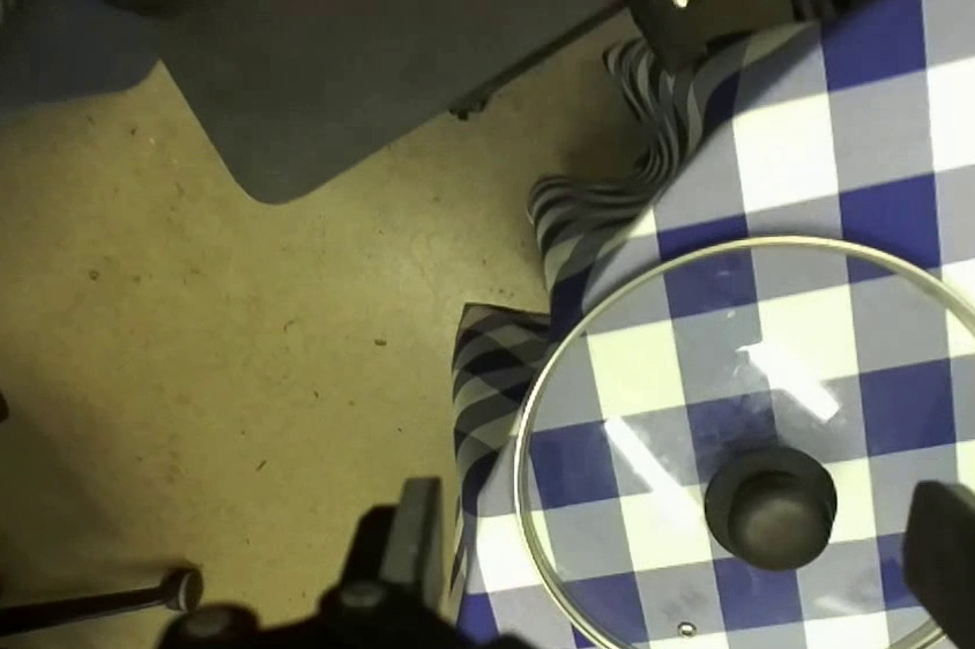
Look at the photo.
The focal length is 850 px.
Is the round dark knob narrow enough to go between the gripper's fingers at their full opening of 5 in?
yes

The lid remains still. In the picture, must the round dark knob travel down or up to get to it?
up

